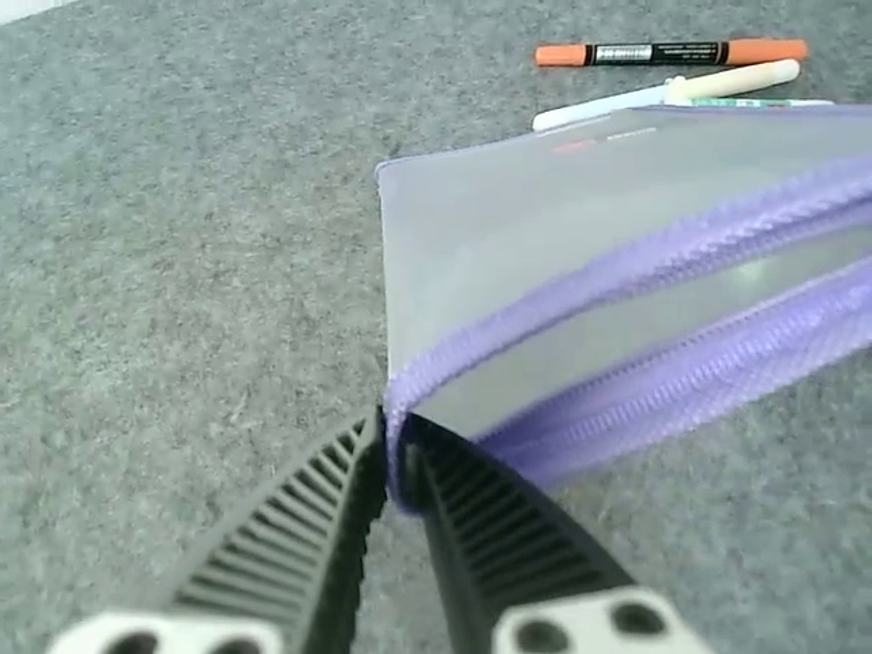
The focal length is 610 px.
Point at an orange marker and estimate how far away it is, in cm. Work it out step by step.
Position in the image: (743, 51)
Edge pixels: (536, 58), (807, 49)
Size in the image = sqrt((807 - 536)**2 + (58 - 49)**2) = 271 px
Real size ~ 14.3 cm
Depth = focal length * real size / size in the image = 610 * 14.3 / 271 = 32.2 cm
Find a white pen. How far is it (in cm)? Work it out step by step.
Position in the image: (752, 78)
Edge pixels: (534, 117), (799, 68)
Size in the image = sqrt((799 - 534)**2 + (117 - 68)**2) = 269 px
Real size ~ 14.1 cm
Depth = focal length * real size / size in the image = 610 * 14.1 / 269 = 32.0 cm
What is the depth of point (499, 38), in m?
0.346
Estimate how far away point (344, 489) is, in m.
0.102
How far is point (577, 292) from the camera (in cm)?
9.8
